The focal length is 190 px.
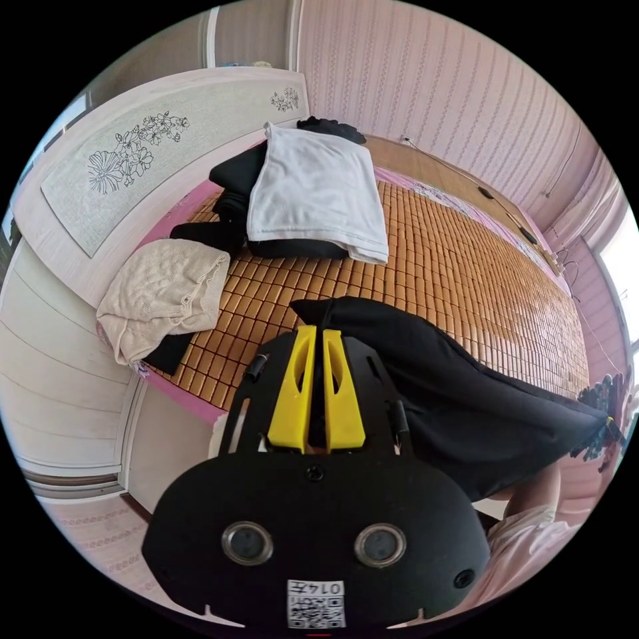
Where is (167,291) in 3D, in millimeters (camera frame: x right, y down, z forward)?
(-276, -63, 262)

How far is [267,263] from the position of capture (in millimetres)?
359

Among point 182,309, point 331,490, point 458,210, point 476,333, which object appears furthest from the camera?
point 458,210

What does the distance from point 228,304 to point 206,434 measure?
230 millimetres

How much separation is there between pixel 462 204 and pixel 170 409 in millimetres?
1203

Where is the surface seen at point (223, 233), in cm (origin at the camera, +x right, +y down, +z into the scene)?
(-19.8, -18.5, 31.8)

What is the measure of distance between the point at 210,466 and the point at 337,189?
1.092 feet

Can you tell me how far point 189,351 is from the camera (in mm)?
278

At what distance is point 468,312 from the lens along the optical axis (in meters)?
0.355

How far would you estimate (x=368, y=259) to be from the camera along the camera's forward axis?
0.306 metres

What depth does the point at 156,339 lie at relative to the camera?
242 mm

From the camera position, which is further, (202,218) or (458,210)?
(458,210)

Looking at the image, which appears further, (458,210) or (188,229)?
(458,210)

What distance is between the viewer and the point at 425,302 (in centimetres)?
34.8

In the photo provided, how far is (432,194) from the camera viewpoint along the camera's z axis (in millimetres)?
591

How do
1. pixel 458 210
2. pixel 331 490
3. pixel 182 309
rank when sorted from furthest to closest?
pixel 458 210, pixel 182 309, pixel 331 490

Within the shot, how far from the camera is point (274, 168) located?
222 millimetres

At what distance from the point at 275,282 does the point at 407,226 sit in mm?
395

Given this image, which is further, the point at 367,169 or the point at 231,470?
the point at 367,169

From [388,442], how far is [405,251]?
44.7 centimetres

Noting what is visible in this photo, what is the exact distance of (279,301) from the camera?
1.069ft

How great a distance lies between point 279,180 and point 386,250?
0.687ft

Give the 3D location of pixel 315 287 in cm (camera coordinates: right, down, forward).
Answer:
(-1.4, -7.2, 33.9)
